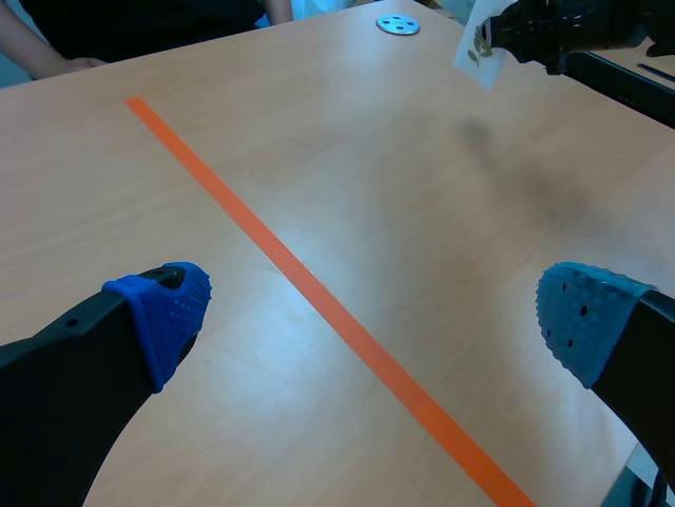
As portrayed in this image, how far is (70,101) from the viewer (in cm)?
47.6

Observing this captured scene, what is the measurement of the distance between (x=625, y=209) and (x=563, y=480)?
1.069 ft

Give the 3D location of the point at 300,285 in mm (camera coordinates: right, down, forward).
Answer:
(-34, 20, 350)

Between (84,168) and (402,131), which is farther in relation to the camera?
(402,131)

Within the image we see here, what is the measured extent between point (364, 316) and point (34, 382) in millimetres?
284

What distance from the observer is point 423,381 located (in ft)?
1.010

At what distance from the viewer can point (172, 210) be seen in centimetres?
38.8

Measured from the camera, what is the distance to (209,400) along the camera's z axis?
0.931ft

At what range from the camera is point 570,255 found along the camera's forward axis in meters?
0.407

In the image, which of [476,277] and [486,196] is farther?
[486,196]

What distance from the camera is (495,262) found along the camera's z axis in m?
0.391

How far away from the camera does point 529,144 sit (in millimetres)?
521

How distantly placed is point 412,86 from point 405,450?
1.594 ft

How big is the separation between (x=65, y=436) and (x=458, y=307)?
12.60 inches

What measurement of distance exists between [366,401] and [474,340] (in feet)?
0.343

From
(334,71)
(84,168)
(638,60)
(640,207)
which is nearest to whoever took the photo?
(84,168)

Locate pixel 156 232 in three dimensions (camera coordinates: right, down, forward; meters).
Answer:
(-0.165, -0.027, 0.370)

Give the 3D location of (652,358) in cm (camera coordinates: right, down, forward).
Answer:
(5.9, 1.8, 7.8)

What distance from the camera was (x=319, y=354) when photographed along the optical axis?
1.028ft

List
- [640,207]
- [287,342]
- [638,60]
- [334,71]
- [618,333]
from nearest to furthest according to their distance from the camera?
[618,333]
[287,342]
[640,207]
[334,71]
[638,60]

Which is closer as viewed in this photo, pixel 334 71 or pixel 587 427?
pixel 587 427

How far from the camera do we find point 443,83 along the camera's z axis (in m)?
0.592

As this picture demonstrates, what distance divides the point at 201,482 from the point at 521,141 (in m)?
0.506
